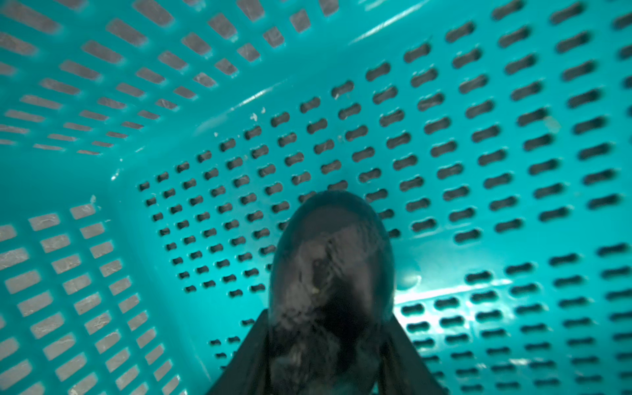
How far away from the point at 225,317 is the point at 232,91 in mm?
117

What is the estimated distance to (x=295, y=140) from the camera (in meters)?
0.103

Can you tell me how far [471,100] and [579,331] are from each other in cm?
9.8

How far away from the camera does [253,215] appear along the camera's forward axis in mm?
116

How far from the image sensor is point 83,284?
113 millimetres

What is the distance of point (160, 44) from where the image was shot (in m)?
0.070

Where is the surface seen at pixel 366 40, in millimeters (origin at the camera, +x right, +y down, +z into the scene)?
(18, -55, 86)

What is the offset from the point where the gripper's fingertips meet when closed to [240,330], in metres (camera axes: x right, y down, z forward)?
(-0.046, 0.024, 0.037)

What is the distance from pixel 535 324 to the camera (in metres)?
0.093

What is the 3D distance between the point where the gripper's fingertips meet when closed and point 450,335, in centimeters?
6.4

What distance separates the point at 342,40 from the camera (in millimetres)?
87

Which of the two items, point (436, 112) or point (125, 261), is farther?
point (125, 261)

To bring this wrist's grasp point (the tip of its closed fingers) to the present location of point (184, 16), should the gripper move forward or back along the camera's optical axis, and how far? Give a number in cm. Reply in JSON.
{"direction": "back", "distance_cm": 3.0}

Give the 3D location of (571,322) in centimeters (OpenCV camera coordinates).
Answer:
(10.4, 5.0, 9.1)

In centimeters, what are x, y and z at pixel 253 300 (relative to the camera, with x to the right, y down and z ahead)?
(-3.7, 5.5, 12.4)

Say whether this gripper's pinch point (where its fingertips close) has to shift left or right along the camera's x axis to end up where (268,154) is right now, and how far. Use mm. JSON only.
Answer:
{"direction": "left", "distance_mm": 23}

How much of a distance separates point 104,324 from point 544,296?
0.208 m

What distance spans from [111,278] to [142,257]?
1.6cm

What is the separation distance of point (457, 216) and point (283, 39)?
9.7 cm

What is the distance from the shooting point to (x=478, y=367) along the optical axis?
103 millimetres

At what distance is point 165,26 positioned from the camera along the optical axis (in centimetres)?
6.5

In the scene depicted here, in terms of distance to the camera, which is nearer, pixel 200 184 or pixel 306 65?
pixel 306 65

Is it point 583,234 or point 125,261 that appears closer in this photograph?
point 583,234

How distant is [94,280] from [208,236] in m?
0.060

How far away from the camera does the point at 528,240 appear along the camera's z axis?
87 mm
